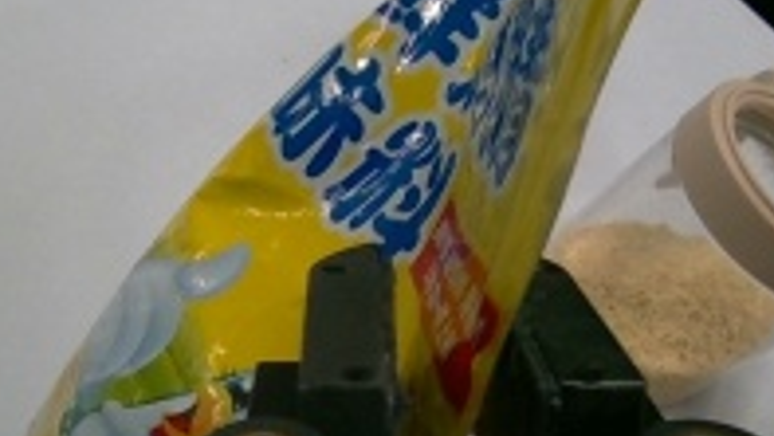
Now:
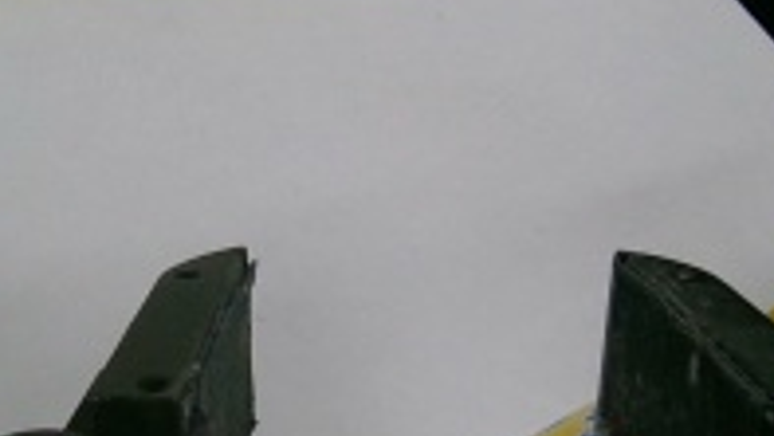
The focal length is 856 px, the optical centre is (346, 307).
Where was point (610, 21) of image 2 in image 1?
out of view
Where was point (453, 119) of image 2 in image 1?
out of view
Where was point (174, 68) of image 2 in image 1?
out of view
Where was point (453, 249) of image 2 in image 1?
[175, 98]
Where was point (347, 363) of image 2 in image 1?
[38, 258]
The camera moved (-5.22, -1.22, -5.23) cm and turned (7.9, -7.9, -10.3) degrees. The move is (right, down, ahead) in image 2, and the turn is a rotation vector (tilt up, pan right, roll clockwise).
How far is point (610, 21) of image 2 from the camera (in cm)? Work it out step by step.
In image 1: out of view, so can't triangulate
Depth ~ 52.5 cm
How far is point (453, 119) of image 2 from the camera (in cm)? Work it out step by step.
In image 1: out of view, so can't triangulate
Depth ~ 40.2 cm
